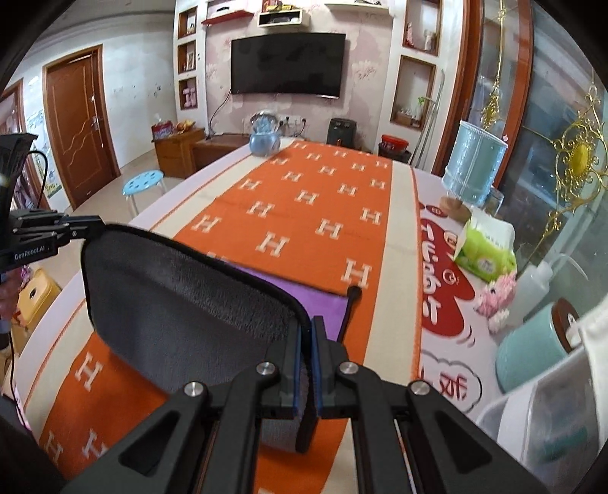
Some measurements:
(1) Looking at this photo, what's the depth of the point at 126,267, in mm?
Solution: Approximately 184mm.
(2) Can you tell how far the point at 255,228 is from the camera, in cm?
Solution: 42.2cm, roughly.
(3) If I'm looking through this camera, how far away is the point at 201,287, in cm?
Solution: Roughly 16.3cm.
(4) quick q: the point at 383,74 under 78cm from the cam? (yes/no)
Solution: no
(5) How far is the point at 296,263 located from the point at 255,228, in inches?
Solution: The distance is about 4.5in.
